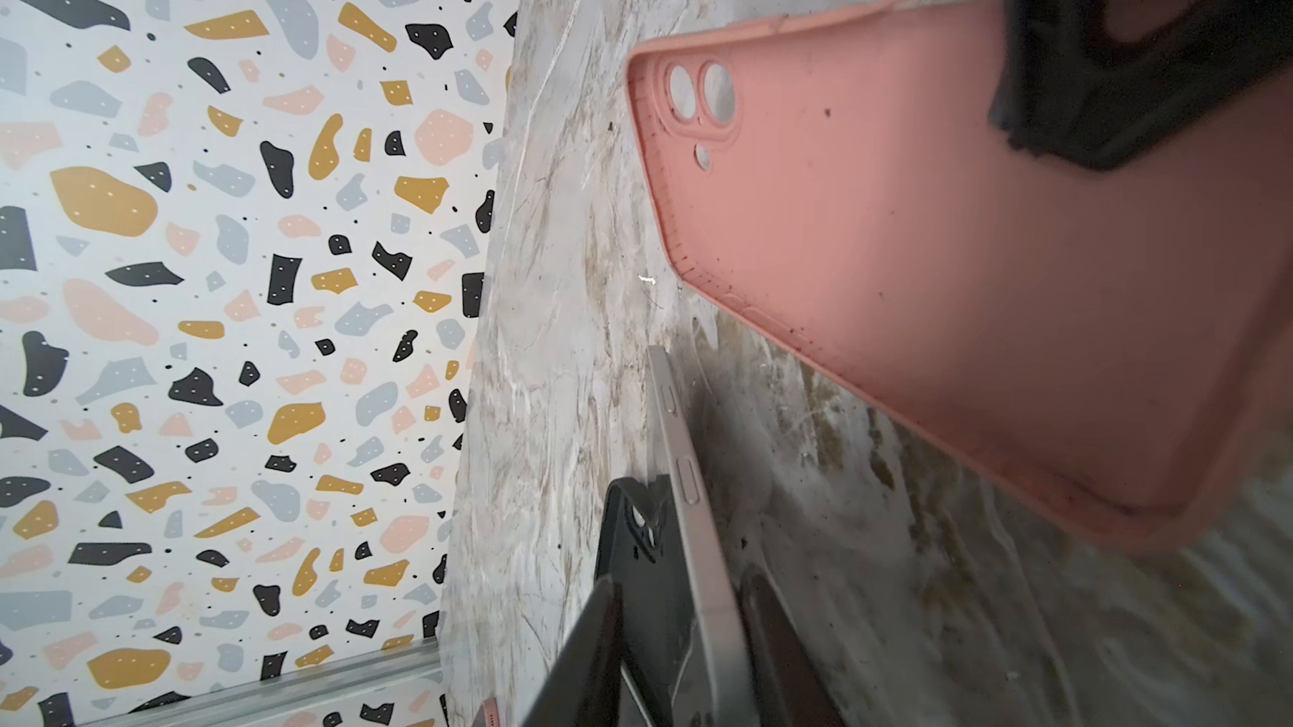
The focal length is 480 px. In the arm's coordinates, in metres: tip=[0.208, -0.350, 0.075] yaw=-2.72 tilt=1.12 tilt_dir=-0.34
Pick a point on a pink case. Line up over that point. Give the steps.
Pink case: pixel (1091, 326)
Going straight down, the gripper lands at: (876, 563)
Error right in the picture: about 0.061 m
Error up in the picture: about 0.047 m
Picture right, in the arm's axes = (cos(yaw), sin(yaw)) = (cos(-2.72), sin(-2.72)) = (-0.912, -0.409)
Picture up, in the arm's axes = (-sin(yaw), cos(yaw)) = (0.409, -0.912)
Move = error right * picture right + error up * picture up = 0.061 * (-0.912, -0.409) + 0.047 * (0.409, -0.912) = (-0.036, -0.068) m
Goal = tip + move = (0.208, -0.350) + (-0.036, -0.068) = (0.172, -0.418) m
Length of the move = sqrt((-0.036)^2 + (-0.068)^2) = 0.077 m
Lined up before moving (within 0.02 m)? 0.077 >= 0.02, so no
